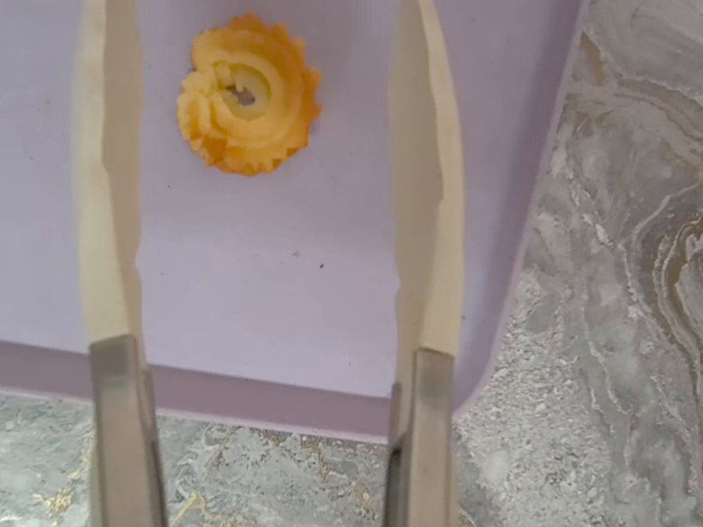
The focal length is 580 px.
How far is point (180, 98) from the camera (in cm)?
16.3
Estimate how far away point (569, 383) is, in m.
0.220
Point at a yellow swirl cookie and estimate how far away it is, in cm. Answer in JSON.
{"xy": [250, 108], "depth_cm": 16.2}
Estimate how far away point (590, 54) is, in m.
0.194
